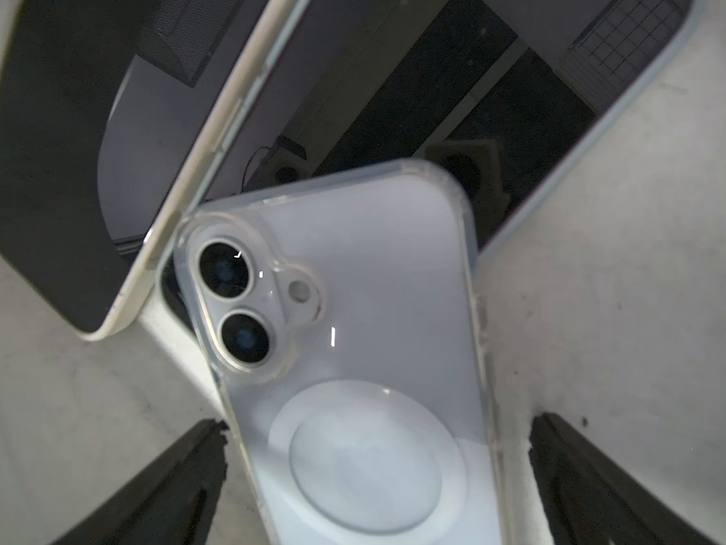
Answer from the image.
1. In the wrist cam, what up/down offset separates the end effector's pointing axis from the phone @ (128, 44)? Tell me briefly.
95 mm up relative to the gripper axis.
2. For alignment with the phone @ (128, 44), would you move the gripper left or right? Tell me briefly.
I'm going with left.
3. What forward advance puts the fingertips level with the phone @ (128, 44)? Tell me briefly.
The phone @ (128, 44) is 43 mm ahead.
